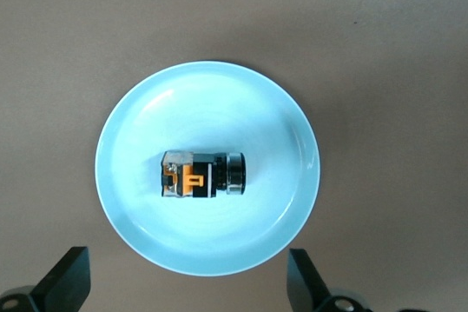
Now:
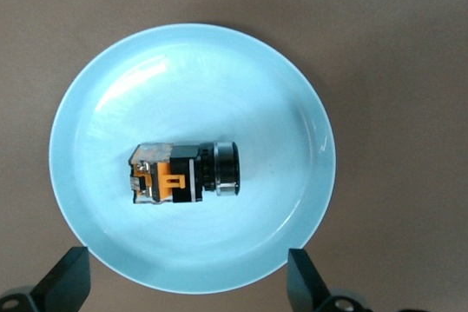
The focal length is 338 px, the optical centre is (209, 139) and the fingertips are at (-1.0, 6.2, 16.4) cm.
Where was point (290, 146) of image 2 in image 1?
[285, 158]
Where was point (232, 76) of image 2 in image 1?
[241, 101]
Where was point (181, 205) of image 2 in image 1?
[199, 200]
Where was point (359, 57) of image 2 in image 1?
[341, 93]
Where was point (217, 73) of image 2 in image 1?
[230, 98]
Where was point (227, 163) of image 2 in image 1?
[236, 169]
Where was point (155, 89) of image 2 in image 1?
[182, 109]
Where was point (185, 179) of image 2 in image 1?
[204, 179]
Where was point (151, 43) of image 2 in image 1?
[181, 74]
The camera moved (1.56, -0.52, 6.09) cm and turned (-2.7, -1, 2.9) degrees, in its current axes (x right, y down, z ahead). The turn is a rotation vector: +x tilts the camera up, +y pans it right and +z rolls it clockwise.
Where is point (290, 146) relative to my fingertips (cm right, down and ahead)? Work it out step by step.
Match in image 1: (285, 158)
Lens distortion: small
Without the rotation = (285, 158) rotated by (2.7, 1, -2.9) degrees = (292, 138)
Shift in y = 138 − 146 = -8 px, too small to triangulate
Depth by eye ≈ 22.6 cm
Right of the camera = (x − centre x) × depth / focal length = (290 − 209) × 22.6 / 338 = 5.4 cm
Down from the camera = (y − centre y) × depth / focal length = (146 − 139) × 22.6 / 338 = 0.5 cm
From the fingertips = (right, down, depth) − fingertips = (5.4, 0.5, 22.6) − (-1.0, 6.2, 16.4) = (6.4, -5.7, 6.2) cm
Between the fingers? no
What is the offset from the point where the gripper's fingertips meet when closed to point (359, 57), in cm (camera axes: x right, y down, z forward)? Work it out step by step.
Match in image 1: (341, 93)
Lens distortion: small, but the shift is too small to rely on once the turn is undone
Depth by eye ≈ 21.6 cm
Right of the camera = (x − centre x) × depth / focal length = (359 − 209) × 21.6 / 338 = 9.6 cm
Down from the camera = (y − centre y) × depth / focal length = (57 − 139) × 21.6 / 338 = -5.2 cm
From the fingertips = (right, down, depth) − fingertips = (9.6, -5.2, 21.6) − (-1.0, 6.2, 16.4) = (10.6, -11.4, 5.2) cm
Between the fingers? no
